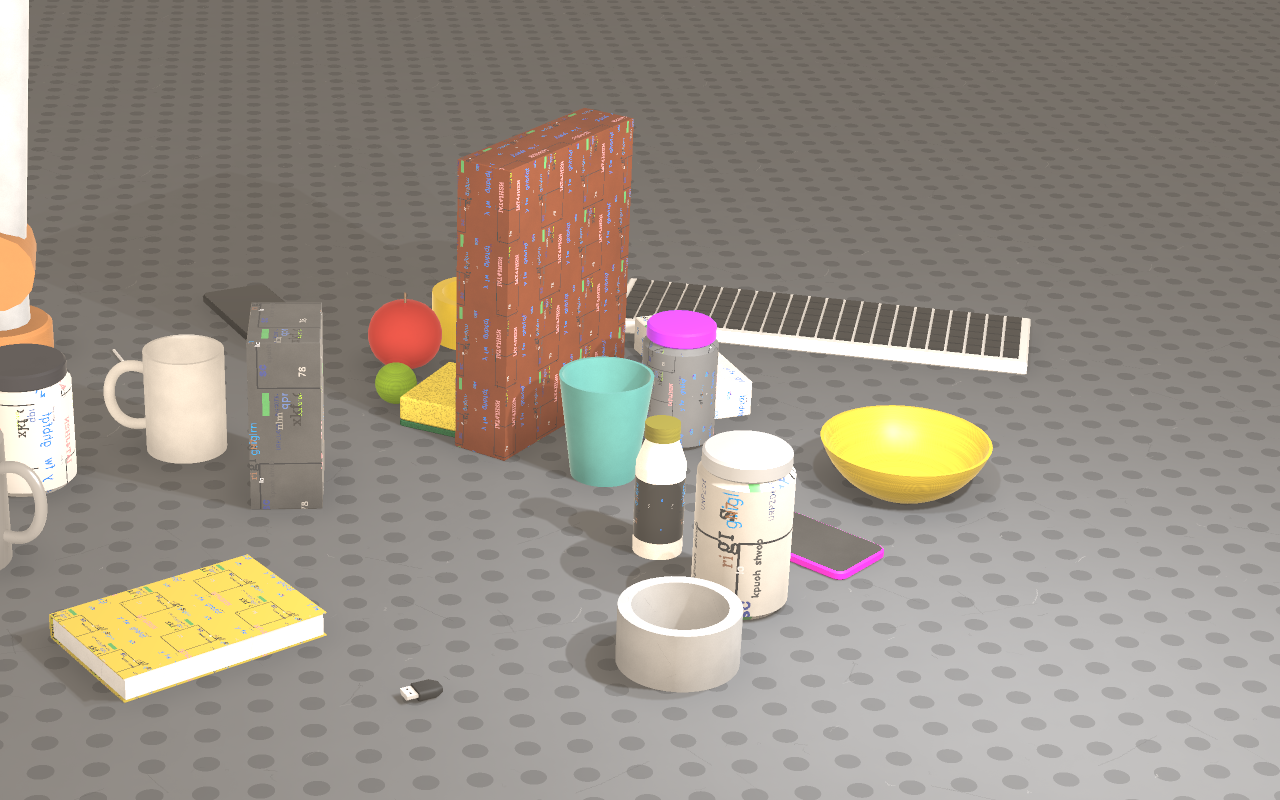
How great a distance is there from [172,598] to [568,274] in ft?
1.694

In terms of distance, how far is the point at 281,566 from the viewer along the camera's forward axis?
1.918m

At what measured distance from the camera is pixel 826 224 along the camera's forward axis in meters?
2.767

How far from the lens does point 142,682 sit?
5.639 ft

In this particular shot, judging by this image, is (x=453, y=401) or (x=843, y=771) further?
(x=453, y=401)

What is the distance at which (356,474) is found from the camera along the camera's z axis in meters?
2.085

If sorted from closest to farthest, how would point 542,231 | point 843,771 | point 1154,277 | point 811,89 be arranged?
1. point 843,771
2. point 542,231
3. point 1154,277
4. point 811,89

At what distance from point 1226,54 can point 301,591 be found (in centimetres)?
217.7

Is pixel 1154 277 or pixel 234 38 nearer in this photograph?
pixel 1154 277

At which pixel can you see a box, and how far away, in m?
(285, 405), 1.976 m

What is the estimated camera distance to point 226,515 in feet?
6.561

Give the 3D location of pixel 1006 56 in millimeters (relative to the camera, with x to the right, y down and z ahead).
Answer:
(554, -519, 3514)

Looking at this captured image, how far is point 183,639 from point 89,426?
1.500ft

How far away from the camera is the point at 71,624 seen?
177.4cm

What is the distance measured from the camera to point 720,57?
344.3 cm

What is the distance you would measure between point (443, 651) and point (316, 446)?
278 mm

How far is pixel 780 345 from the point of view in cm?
239.4

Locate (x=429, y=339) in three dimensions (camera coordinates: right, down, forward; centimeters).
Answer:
(-20.7, -5.9, 228.1)
